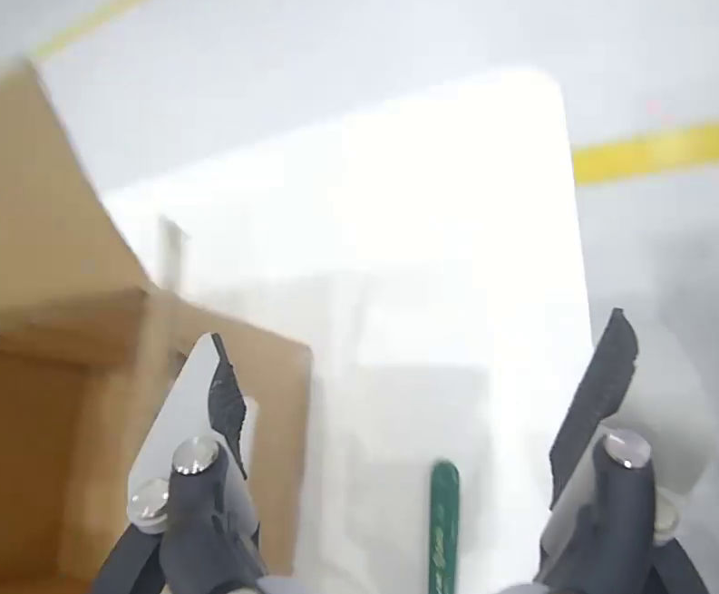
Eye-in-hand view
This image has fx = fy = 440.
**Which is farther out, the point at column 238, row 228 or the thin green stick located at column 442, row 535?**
point at column 238, row 228

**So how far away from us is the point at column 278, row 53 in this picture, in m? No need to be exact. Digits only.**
1.56

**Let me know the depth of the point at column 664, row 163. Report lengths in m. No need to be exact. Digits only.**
0.88

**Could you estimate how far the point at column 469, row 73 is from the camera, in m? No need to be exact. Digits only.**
1.19

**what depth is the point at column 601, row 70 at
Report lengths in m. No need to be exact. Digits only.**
1.01

